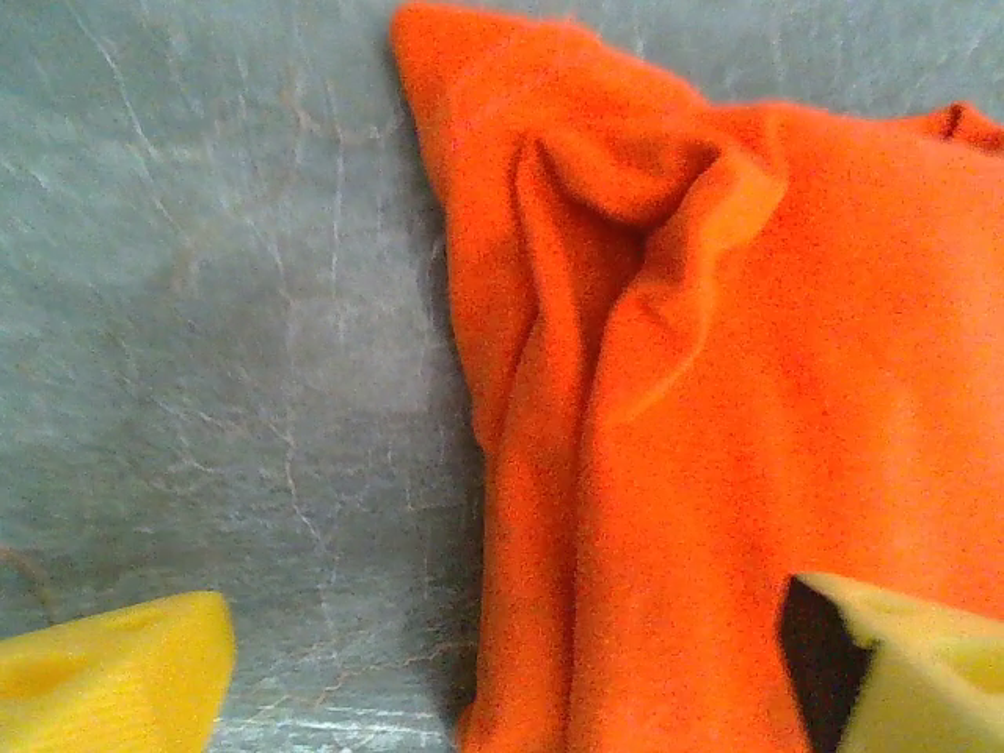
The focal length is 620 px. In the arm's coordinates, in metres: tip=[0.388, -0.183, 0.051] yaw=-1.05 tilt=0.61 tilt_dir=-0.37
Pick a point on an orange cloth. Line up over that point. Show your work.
Orange cloth: pixel (730, 312)
Going straight down, the gripper lands at: (414, 533)
Gap right in the picture ≈ 0.052 m
Gap up in the picture ≈ 0.044 m
Picture right, in the arm's axes = (cos(yaw), sin(yaw)) = (cos(-1.05), sin(-1.05)) = (0.498, -0.867)
Picture up, in the arm's axes = (-sin(yaw), cos(yaw)) = (0.867, 0.498)
Move = gap right · picture right + gap up · picture up = 0.052 · (0.498, -0.867) + 0.044 · (0.867, 0.498) = (0.064, -0.023) m
New position = tip + move = (0.388, -0.183) + (0.064, -0.023) = (0.452, -0.206) m
Distance to move = √(0.064² + (-0.023)²) = 0.068 m
Lined up already (within 0.02 m)? 0.068 ≥ 0.02, so no
